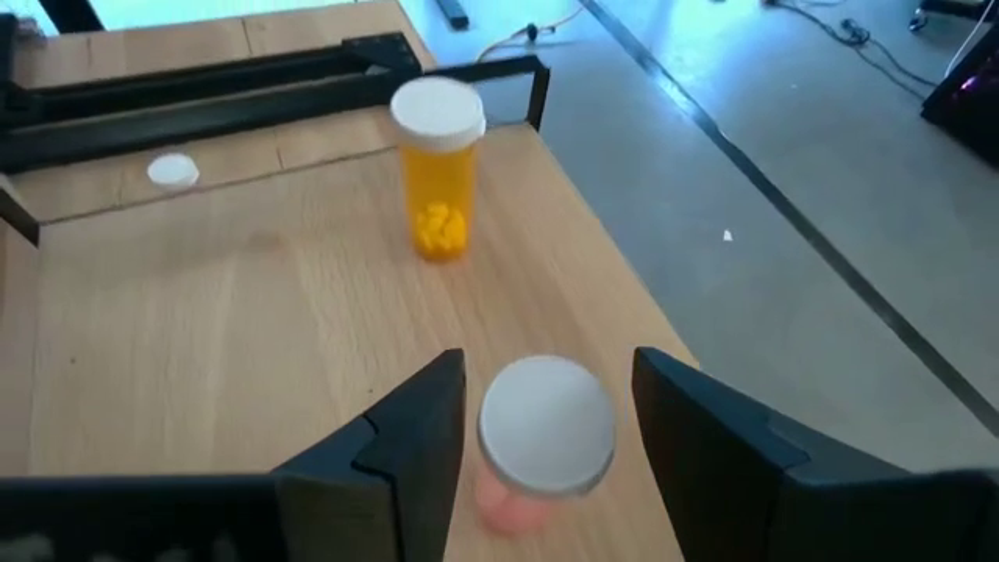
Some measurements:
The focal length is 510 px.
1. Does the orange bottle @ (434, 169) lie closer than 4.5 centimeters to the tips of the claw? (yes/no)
no
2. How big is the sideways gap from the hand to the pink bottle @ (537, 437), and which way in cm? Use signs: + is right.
-0.6
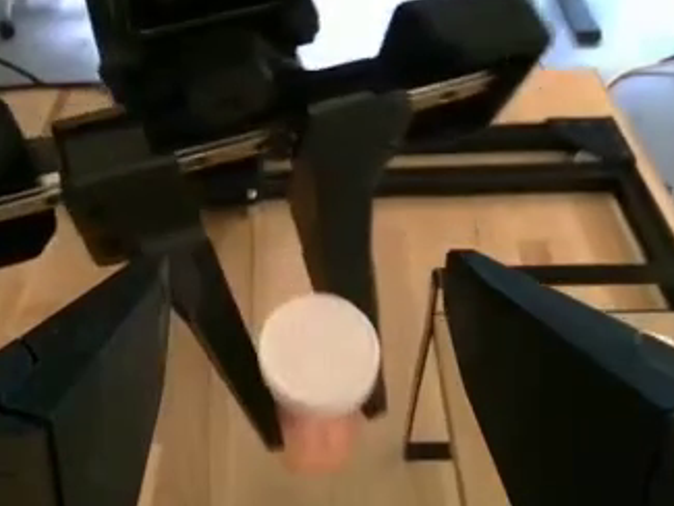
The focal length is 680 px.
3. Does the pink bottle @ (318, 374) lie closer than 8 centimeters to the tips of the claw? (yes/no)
yes
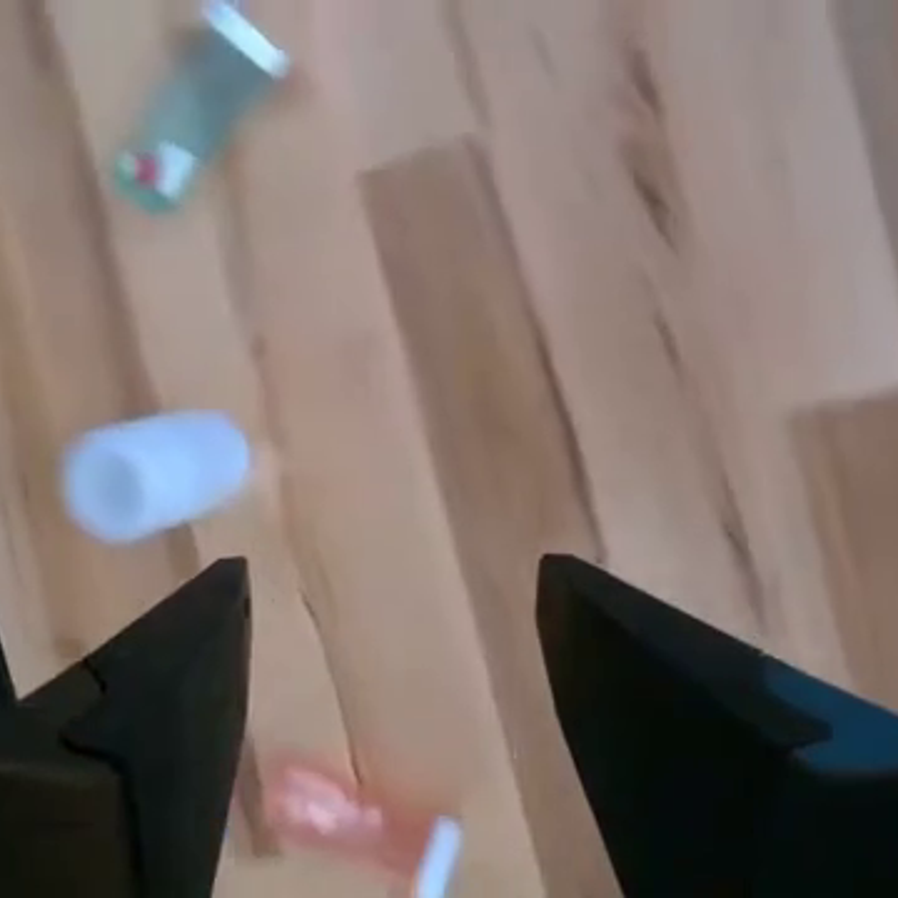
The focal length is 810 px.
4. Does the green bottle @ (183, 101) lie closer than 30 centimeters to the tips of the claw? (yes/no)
yes
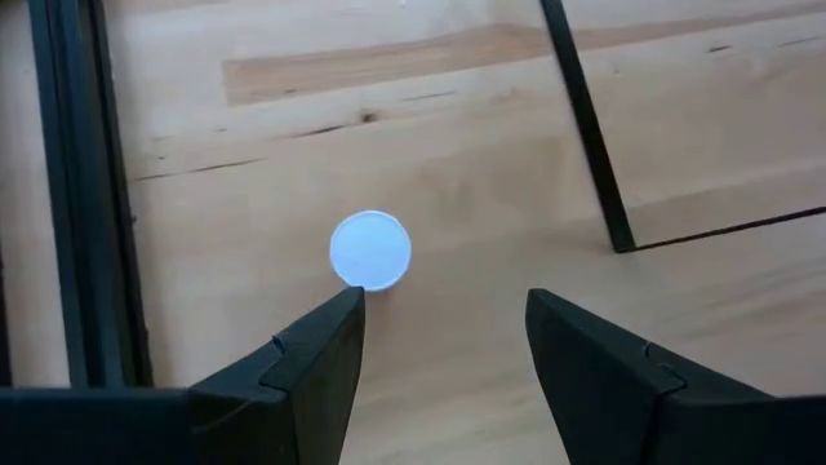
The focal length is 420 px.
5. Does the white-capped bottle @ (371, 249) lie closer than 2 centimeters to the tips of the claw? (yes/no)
no
